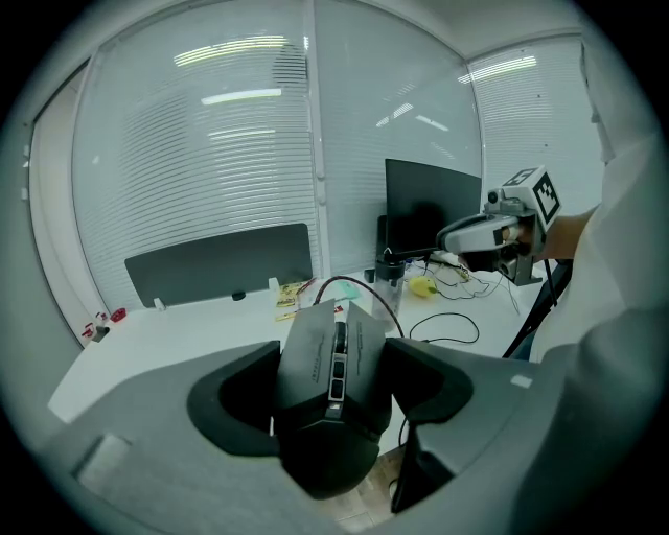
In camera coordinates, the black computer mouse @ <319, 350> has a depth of 9.6 centimetres.
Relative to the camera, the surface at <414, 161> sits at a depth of 66.0 centimetres.
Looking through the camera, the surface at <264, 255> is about 56.1 centimetres away.
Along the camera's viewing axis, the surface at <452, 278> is 61.1 centimetres out.
